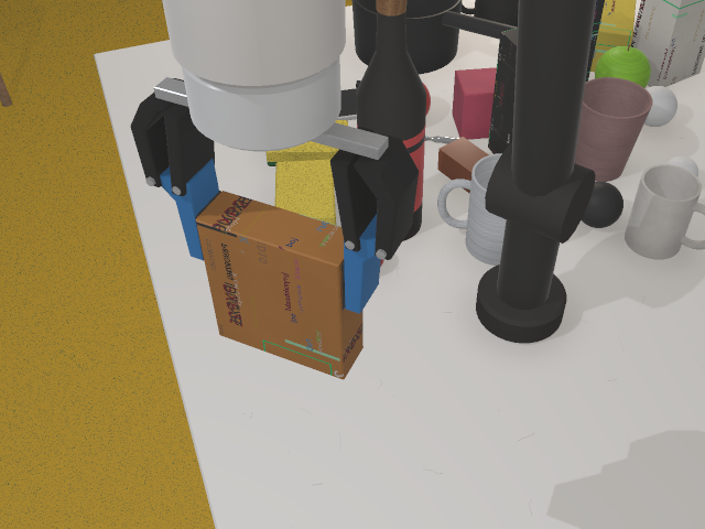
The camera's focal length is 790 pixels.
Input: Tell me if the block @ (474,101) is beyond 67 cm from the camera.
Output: yes
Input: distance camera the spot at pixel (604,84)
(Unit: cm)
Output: 99.8 cm
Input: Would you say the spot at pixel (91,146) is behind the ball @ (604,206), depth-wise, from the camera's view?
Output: yes
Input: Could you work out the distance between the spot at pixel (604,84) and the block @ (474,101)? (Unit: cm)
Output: 16.8 cm
